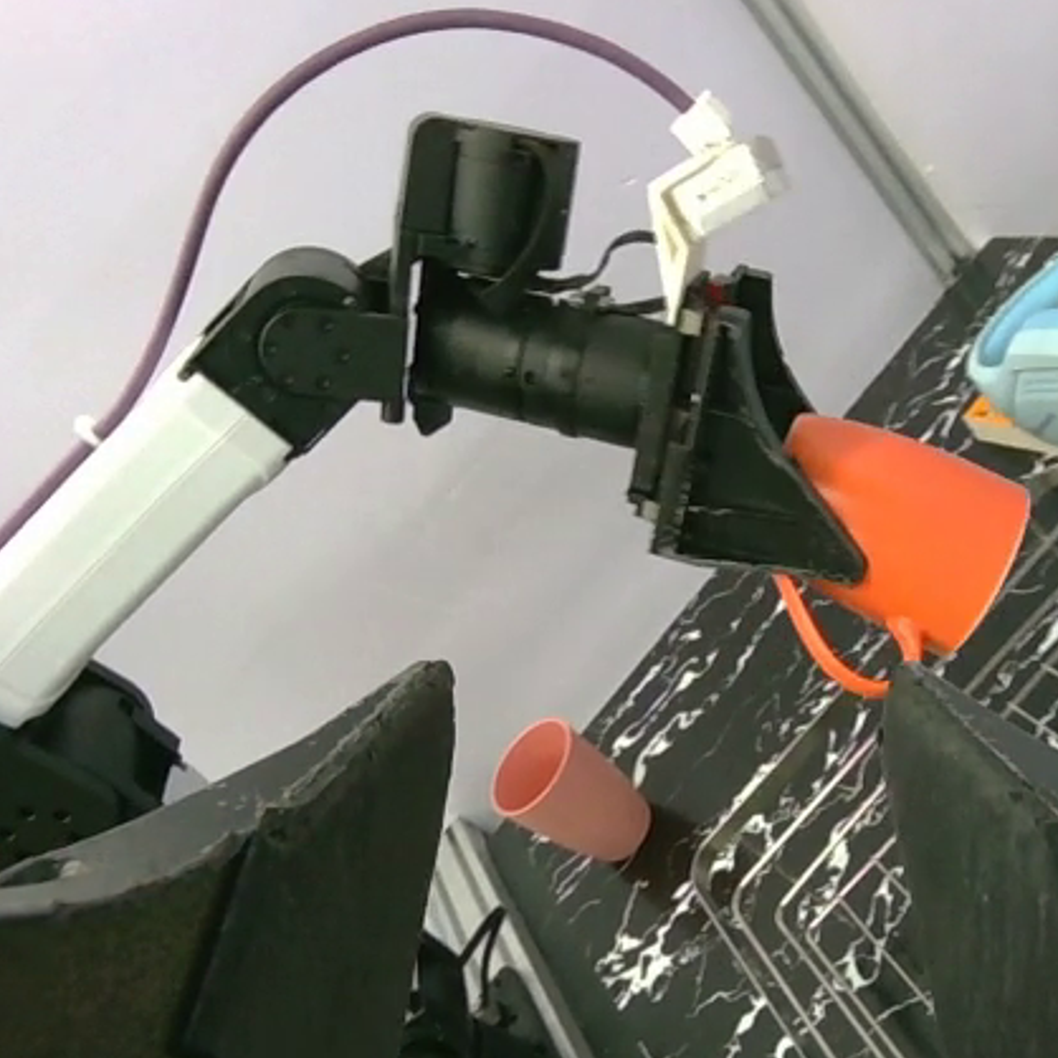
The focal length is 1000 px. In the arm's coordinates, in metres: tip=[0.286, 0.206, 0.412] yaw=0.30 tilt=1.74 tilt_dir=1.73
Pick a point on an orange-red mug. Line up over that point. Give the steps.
Orange-red mug: at (932, 520)
Where the gripper would land: below the picture
Error right in the picture ≈ 0.002 m
Error up in the picture ≈ 0.221 m
Picture right, in the arm's axes = (cos(yaw), sin(yaw)) = (cos(0.30), sin(0.30)) = (0.955, 0.296)
Picture up, in the arm's axes = (-sin(yaw), cos(yaw)) = (-0.296, 0.955)
Move = error right × picture right + error up × picture up = 0.002 × (0.955, 0.296) + 0.221 × (-0.296, 0.955) = (-0.064, 0.212) m
Target = tip + move = (0.286, 0.206) + (-0.064, 0.212) = (0.222, 0.418) m
Length of the move = √((-0.064)² + 0.212²) = 0.221 m
Lined up to begin with (within 0.02 m)? 0.221 ≥ 0.02, so no
